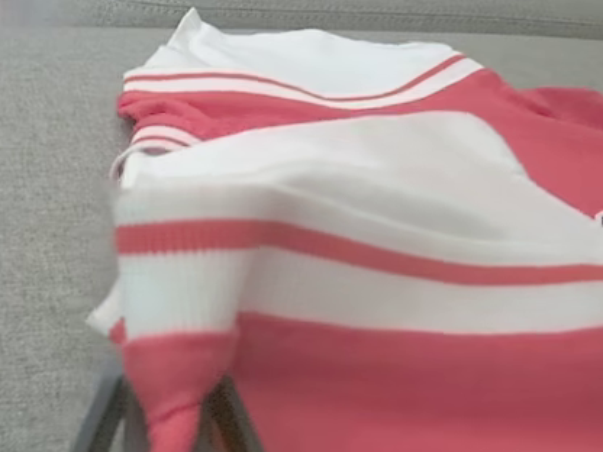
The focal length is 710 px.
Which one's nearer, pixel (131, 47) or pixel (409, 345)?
Pixel (409, 345)

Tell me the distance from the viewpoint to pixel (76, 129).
26.6 centimetres

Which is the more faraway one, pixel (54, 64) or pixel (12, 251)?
Pixel (54, 64)

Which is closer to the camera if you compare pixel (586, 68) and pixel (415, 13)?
Pixel (586, 68)

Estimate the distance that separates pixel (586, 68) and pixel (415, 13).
21.6 centimetres

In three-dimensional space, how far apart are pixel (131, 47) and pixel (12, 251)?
17.7 centimetres

